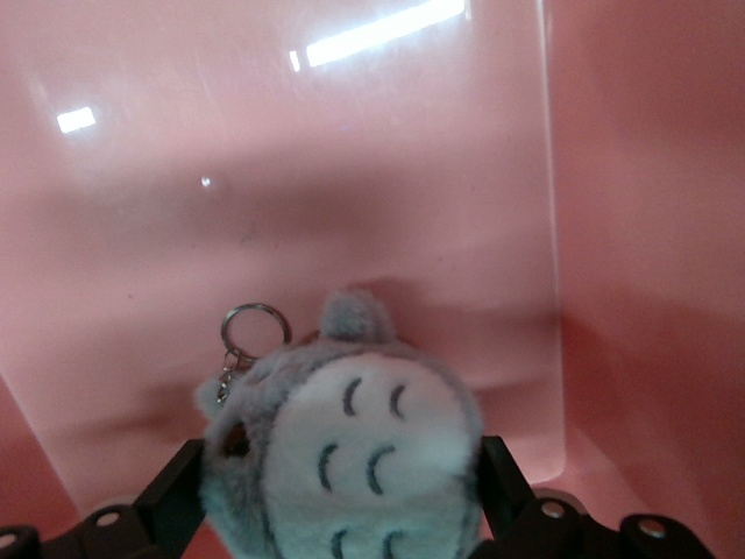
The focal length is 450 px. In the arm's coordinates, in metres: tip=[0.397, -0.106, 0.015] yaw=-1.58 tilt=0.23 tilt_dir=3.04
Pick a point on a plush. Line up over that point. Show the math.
Plush: at (342, 443)
Going straight down, the gripper lands at: (348, 413)
Error right in the image ~ 0.003 m
Error up in the image ~ 0.030 m, ignoring height (the point only appears below the landing spot because of the viewpoint)
Image right, in the arm's axes = (cos(yaw), sin(yaw)) = (cos(-1.58), sin(-1.58)) = (-0.009, -1.000)
Image up, in the arm's axes = (-sin(yaw), cos(yaw)) = (1.000, -0.009)
Move = error right * image right + error up * image up = 0.003 * (-0.009, -1.000) + 0.030 * (1.000, -0.009) = (0.030, -0.003) m
New position = tip + move = (0.397, -0.106) + (0.030, -0.003) = (0.427, -0.109) m
Length of the move = sqrt(0.030**2 + (-0.003)**2) = 0.030 m
Lined up before the move (within 0.02 m)? 0.030 >= 0.02, so no
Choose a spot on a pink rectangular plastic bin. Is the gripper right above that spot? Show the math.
Pink rectangular plastic bin: at (520, 169)
Going straight down, the gripper lands at: (348, 413)
Error right in the image ~ 0.059 m
Error up in the image ~ 0.096 m
Image right, in the arm's axes = (cos(yaw), sin(yaw)) = (cos(-1.58), sin(-1.58)) = (-0.009, -1.000)
Image up, in the arm's axes = (-sin(yaw), cos(yaw)) = (1.000, -0.009)
Move = error right * image right + error up * image up = 0.059 * (-0.009, -1.000) + 0.096 * (1.000, -0.009) = (0.095, -0.060) m
New position = tip + move = (0.397, -0.106) + (0.095, -0.060) = (0.492, -0.166) m
Length of the move = sqrt(0.095**2 + (-0.060)**2) = 0.112 m
Lined up (within 0.02 m)? 0.112 >= 0.02, so no
